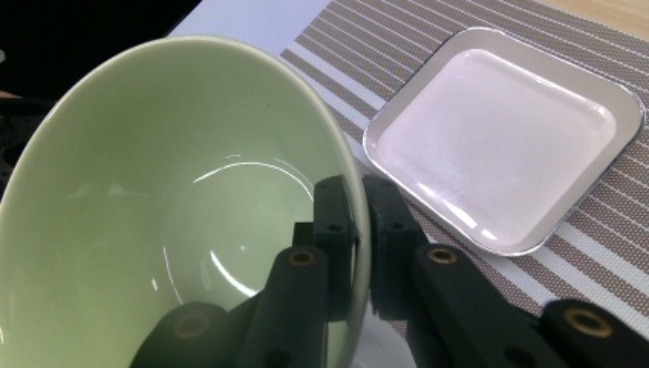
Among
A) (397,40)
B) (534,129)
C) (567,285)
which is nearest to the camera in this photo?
(567,285)

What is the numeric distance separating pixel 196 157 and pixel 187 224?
0.101 ft

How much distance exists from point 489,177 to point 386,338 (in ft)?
0.464

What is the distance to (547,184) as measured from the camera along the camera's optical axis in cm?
23.7

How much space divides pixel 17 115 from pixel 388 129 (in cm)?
31.4

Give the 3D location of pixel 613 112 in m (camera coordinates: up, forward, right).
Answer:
(0.051, 0.238, 0.209)

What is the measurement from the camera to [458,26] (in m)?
0.305

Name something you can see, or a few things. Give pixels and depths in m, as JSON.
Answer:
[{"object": "white square plate", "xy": [502, 134], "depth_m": 0.259}]

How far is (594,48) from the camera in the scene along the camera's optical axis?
0.262 metres

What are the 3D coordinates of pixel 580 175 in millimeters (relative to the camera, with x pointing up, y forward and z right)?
(6, 232, 182)

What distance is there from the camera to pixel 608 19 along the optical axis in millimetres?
279

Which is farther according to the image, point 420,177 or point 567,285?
point 420,177

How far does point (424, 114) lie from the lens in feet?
0.929

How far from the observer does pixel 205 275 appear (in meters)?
0.146

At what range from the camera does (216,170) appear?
0.142 m

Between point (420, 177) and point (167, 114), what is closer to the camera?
point (167, 114)

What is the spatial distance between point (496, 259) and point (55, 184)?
250mm

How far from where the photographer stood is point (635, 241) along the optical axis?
21.3 centimetres
